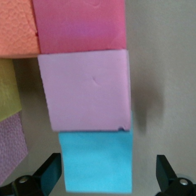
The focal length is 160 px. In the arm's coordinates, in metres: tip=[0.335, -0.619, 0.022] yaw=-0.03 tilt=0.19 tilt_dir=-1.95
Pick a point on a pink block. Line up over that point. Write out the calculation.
Pink block: pixel (87, 94)
Where the gripper would land: (109, 162)
Gap right in the picture ≈ -0.010 m
Gap up in the picture ≈ 0.078 m
Picture right, in the arm's axes = (cos(yaw), sin(yaw)) = (cos(-0.03), sin(-0.03)) = (1.000, -0.030)
Picture up, in the arm's axes = (-sin(yaw), cos(yaw)) = (0.030, 1.000)
Move = gap right × picture right + gap up × picture up = -0.010 × (1.000, -0.030) + 0.078 × (0.030, 1.000) = (-0.008, 0.078) m
Target = tip + move = (0.335, -0.619) + (-0.008, 0.078) = (0.327, -0.541) m
Distance to move = √((-0.008)² + 0.078²) = 0.078 m
Lined up to begin with (within 0.02 m)? 0.078 ≥ 0.02, so no
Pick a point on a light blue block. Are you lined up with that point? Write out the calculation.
Light blue block: pixel (97, 162)
Where the gripper would land: (109, 162)
Gap right in the picture ≈ -0.007 m
Gap up in the picture ≈ 0.018 m
Picture right, in the arm's axes = (cos(yaw), sin(yaw)) = (cos(-0.03), sin(-0.03)) = (1.000, -0.030)
Picture up, in the arm's axes = (-sin(yaw), cos(yaw)) = (0.030, 1.000)
Move = gap right × picture right + gap up × picture up = -0.007 × (1.000, -0.030) + 0.018 × (0.030, 1.000) = (-0.006, 0.018) m
Target = tip + move = (0.335, -0.619) + (-0.006, 0.018) = (0.329, -0.601) m
Distance to move = √((-0.006)² + 0.018²) = 0.019 m
Lined up (within 0.02 m)? 0.019 < 0.02, so yes
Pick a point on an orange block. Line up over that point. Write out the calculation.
Orange block: pixel (9, 27)
Where the gripper would land: (109, 162)
Gap right in the picture ≈ -0.059 m
Gap up in the picture ≈ 0.124 m
Picture right, in the arm's axes = (cos(yaw), sin(yaw)) = (cos(-0.03), sin(-0.03)) = (1.000, -0.030)
Picture up, in the arm's axes = (-sin(yaw), cos(yaw)) = (0.030, 1.000)
Move = gap right × picture right + gap up × picture up = -0.059 × (1.000, -0.030) + 0.124 × (0.030, 1.000) = (-0.055, 0.126) m
Target = tip + move = (0.335, -0.619) + (-0.055, 0.126) = (0.280, -0.493) m
Distance to move = √((-0.055)² + 0.126²) = 0.137 m
Lined up to begin with (within 0.02 m)? 0.137 ≥ 0.02, so no
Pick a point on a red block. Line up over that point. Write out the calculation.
Red block: pixel (78, 25)
Where the gripper would land: (109, 162)
Gap right in the picture ≈ -0.012 m
Gap up in the picture ≈ 0.125 m
Picture right, in the arm's axes = (cos(yaw), sin(yaw)) = (cos(-0.03), sin(-0.03)) = (1.000, -0.030)
Picture up, in the arm's axes = (-sin(yaw), cos(yaw)) = (0.030, 1.000)
Move = gap right × picture right + gap up × picture up = -0.012 × (1.000, -0.030) + 0.125 × (0.030, 1.000) = (-0.008, 0.125) m
Target = tip + move = (0.335, -0.619) + (-0.008, 0.125) = (0.327, -0.494) m
Distance to move = √((-0.008)² + 0.125²) = 0.125 m
Lined up to begin with (within 0.02 m)? 0.125 ≥ 0.02, so no
